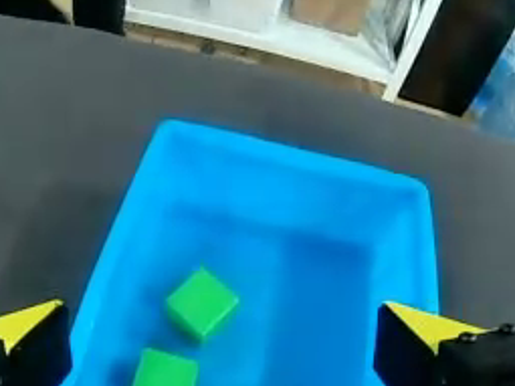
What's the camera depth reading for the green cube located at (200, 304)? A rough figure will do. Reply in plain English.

Close to 23 cm.

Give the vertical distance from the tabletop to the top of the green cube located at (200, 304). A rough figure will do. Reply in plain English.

It reaches 3 cm.

